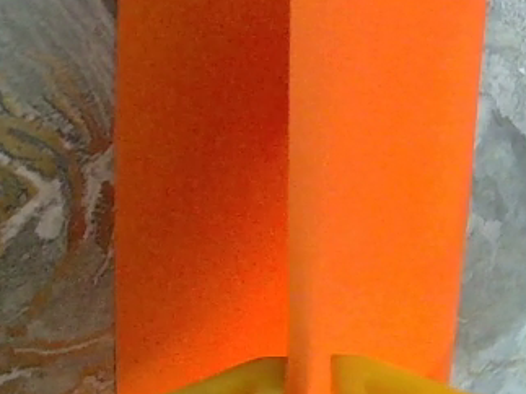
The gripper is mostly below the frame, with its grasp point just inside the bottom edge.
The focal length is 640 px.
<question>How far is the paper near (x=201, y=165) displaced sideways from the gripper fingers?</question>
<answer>left: 1.6 cm</answer>
